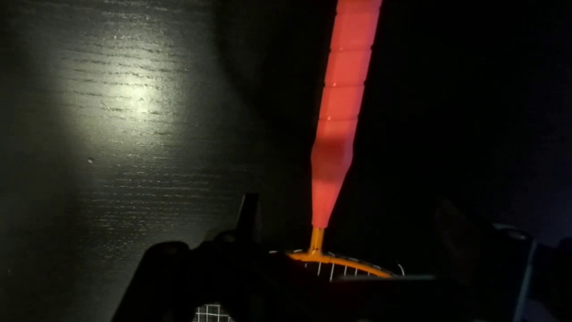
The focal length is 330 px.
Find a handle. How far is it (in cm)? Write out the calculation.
Pixel: (334, 140)
Edges: (320, 113), (357, 119)
Apparent size = sqrt((357 - 320)^2 + (119 - 113)^2) = 37 px
Physical size ≈ 2.3 cm
Depth = focal length * physical size / apparent size = 330 * 2.3 / 37 = 20.5 cm
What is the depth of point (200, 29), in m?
0.199
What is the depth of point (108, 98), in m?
0.212
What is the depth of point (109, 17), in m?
0.197
